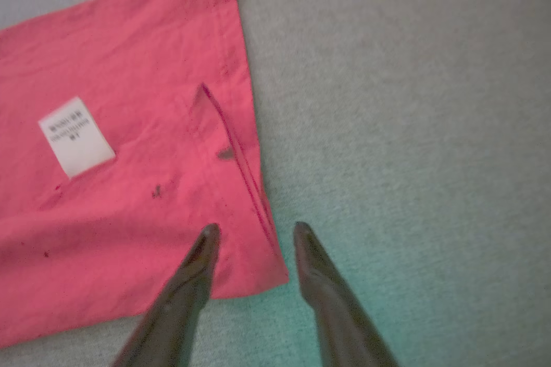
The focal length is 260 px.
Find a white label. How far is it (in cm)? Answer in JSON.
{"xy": [81, 149], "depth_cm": 14.3}
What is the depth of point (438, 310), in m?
0.110
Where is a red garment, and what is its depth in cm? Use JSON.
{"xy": [51, 254], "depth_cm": 13.2}
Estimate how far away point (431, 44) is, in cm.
14.4
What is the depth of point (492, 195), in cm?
11.8
